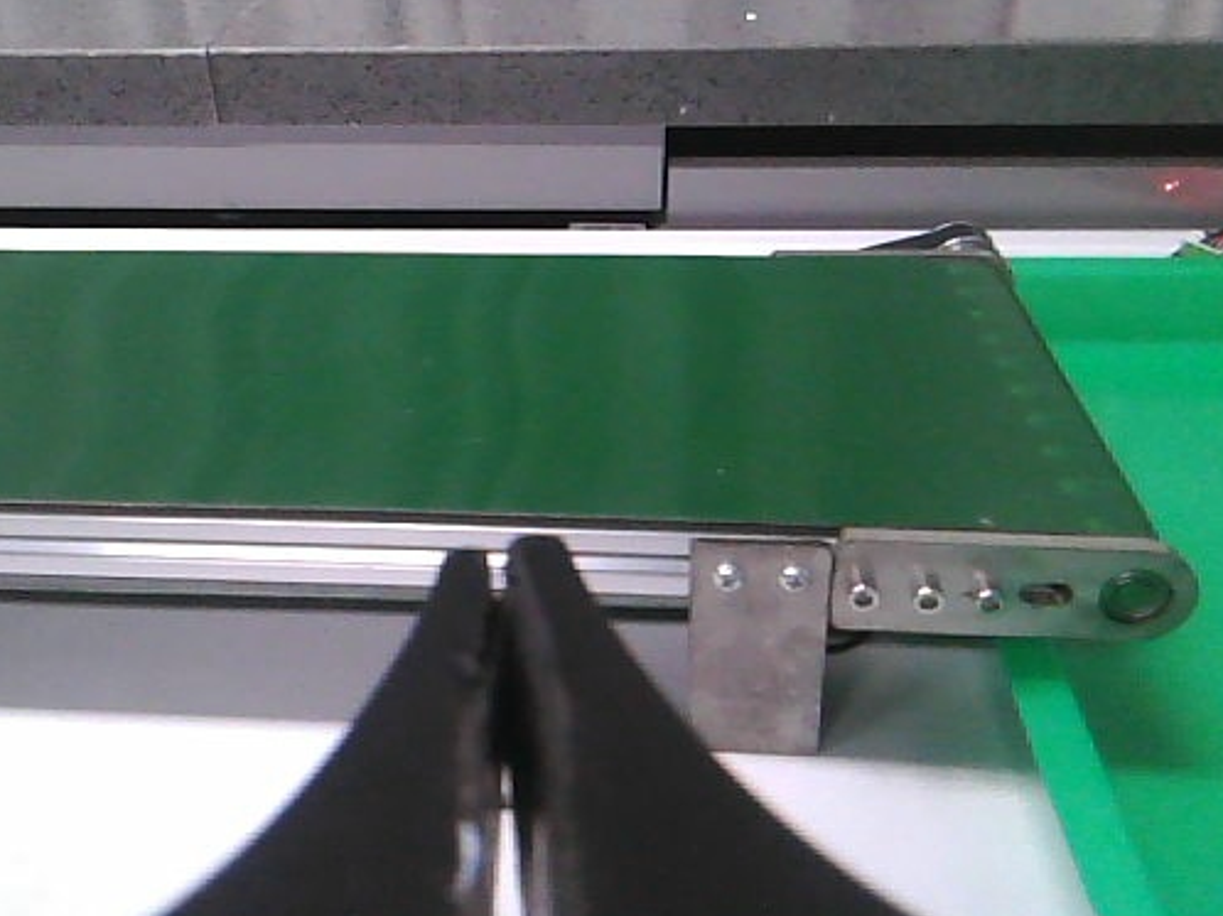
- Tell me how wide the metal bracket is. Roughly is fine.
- 33 mm
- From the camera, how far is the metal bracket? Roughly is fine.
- 298 mm
